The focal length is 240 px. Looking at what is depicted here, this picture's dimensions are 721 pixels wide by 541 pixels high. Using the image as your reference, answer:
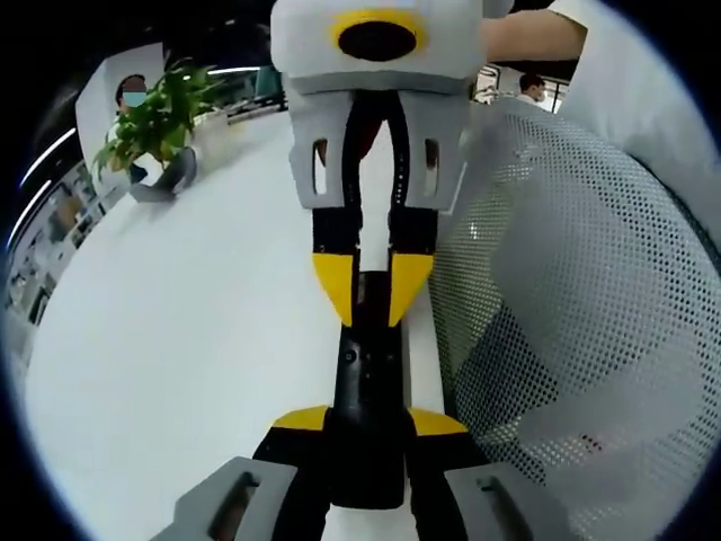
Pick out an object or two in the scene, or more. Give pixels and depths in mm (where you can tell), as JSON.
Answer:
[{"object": "black remote", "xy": [368, 389], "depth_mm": 116}, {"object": "white table", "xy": [193, 339], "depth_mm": 152}, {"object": "mesh basket", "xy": [563, 304]}]

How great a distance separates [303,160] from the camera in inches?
3.91

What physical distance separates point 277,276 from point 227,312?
0.054 meters

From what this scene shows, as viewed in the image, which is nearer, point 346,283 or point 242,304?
point 346,283

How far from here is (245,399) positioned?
12.7 cm

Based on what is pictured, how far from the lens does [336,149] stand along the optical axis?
9.6 cm

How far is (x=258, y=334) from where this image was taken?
158 mm

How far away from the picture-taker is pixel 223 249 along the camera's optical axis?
0.220m

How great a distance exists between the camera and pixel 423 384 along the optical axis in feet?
0.442

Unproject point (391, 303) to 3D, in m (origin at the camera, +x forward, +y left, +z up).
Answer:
(0.132, -0.010, -0.007)

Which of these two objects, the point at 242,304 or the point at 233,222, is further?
the point at 233,222

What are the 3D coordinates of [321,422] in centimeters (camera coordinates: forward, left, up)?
(8.7, 2.2, -5.5)

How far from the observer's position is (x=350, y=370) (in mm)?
124

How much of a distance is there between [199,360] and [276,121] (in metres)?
1.029

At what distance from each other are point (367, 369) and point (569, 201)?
0.166 meters

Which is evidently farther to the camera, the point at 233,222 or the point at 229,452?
the point at 233,222

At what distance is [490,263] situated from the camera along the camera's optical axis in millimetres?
167

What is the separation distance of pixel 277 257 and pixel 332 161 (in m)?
0.132
